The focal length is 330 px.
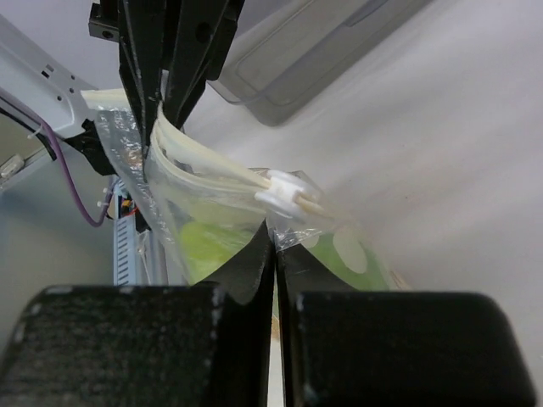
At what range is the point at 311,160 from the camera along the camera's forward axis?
16.88 inches

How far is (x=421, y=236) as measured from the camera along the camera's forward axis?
1.065 ft

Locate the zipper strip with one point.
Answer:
(212, 174)

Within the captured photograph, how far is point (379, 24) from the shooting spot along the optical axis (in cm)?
49.4

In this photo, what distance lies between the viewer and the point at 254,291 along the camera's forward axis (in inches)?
2.94

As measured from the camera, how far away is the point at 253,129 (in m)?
0.508

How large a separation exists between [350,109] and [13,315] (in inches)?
24.05

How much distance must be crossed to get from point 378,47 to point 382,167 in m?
0.212

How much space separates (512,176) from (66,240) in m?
0.648

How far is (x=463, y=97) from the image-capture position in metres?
0.379

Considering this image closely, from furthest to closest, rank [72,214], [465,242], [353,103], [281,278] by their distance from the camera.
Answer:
[72,214]
[353,103]
[465,242]
[281,278]

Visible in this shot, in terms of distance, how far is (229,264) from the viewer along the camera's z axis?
95mm

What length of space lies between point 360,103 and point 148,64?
332 mm

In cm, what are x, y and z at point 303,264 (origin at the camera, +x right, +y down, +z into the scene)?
(0.8, 1.7, 9.5)

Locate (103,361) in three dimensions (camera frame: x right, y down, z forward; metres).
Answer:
(-0.016, 0.014, 0.030)

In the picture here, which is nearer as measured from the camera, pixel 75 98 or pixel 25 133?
pixel 75 98

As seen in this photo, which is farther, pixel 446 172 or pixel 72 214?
pixel 72 214

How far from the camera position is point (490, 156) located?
33.3 centimetres

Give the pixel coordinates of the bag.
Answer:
[212, 229]
